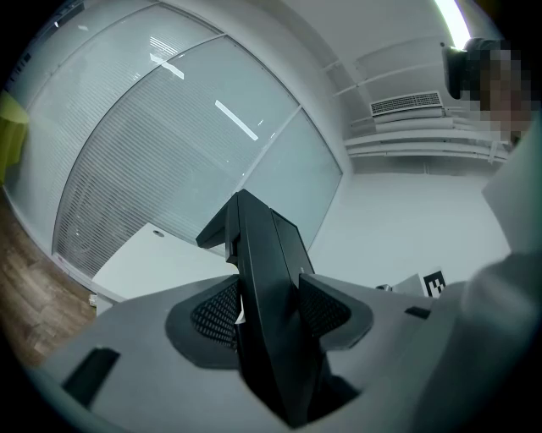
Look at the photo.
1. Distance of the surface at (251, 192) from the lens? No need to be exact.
99 cm
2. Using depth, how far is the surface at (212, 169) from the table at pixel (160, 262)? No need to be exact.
64 cm
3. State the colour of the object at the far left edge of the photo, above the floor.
It is yellow-green.
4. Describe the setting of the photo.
It is an indoor room, like an office, with large glass partition panels along one side.
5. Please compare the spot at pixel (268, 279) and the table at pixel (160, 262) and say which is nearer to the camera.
The spot at pixel (268, 279)
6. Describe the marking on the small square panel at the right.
A black-and-white square marker pattern
